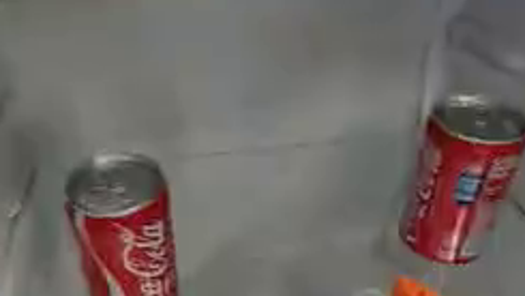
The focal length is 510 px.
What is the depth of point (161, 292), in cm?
30.7
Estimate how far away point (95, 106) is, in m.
0.446
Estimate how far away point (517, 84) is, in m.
0.373
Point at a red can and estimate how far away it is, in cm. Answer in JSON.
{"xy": [116, 191], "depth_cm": 27.5}
